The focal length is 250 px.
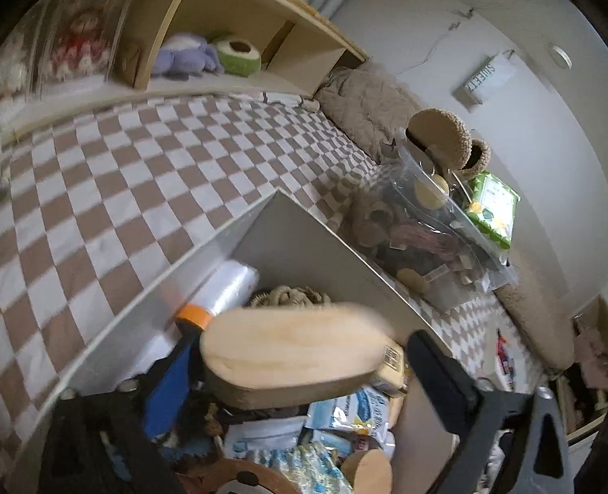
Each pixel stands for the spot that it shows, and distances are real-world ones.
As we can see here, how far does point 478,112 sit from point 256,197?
113.5 cm

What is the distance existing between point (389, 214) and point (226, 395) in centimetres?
39.2

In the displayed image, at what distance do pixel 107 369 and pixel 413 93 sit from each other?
1.24 m

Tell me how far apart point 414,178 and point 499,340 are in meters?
0.67

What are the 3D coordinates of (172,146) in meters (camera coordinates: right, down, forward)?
(-0.194, -0.152, 0.311)

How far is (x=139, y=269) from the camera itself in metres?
0.20

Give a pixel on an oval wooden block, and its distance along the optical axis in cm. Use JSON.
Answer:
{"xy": [290, 341], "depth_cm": 9.5}

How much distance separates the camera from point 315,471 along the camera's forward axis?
0.369ft

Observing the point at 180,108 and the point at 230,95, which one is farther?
the point at 230,95

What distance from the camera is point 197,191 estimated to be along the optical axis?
0.30 metres

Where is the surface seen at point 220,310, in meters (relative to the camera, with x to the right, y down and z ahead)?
(-0.069, 0.051, 0.191)

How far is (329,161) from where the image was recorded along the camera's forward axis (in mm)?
602

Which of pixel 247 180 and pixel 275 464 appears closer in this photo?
pixel 275 464

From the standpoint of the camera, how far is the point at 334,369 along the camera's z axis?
86 millimetres

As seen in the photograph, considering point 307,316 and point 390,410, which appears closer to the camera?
point 307,316

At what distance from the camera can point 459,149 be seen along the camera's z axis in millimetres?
310

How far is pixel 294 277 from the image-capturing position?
9.58 inches

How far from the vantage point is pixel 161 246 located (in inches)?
8.83
